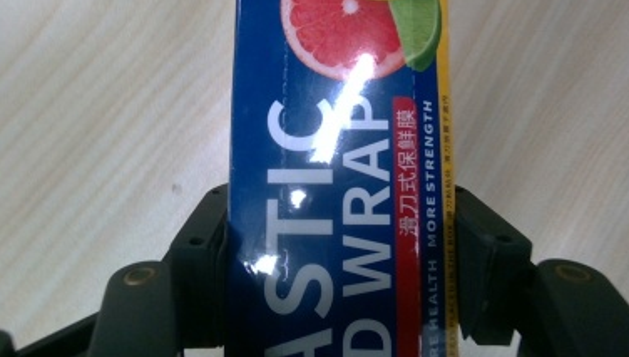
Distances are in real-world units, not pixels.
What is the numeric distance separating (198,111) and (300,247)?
0.278ft

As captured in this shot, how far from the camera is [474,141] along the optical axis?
0.456 ft

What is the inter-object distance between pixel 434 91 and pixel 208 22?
0.10 meters

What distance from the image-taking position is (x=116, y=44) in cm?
12.7

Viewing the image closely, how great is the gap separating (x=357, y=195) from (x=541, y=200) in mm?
110

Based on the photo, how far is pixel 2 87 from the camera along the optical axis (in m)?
0.12

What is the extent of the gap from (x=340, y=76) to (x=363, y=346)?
0.05 meters

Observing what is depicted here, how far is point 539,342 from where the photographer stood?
6.5 cm

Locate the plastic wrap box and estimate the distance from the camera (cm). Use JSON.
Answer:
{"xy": [338, 191], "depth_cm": 6.3}

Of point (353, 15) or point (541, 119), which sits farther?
point (541, 119)

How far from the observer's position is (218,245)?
66 millimetres

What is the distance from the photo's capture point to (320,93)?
6.4cm

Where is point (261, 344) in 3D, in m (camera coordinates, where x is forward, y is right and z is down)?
(0.060, -0.009, 0.028)

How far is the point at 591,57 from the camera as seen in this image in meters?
0.15

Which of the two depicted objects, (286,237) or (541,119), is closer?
(286,237)

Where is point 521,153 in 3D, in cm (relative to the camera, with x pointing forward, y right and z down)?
(14.1, 7.8, -0.9)

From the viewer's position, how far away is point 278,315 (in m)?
0.06
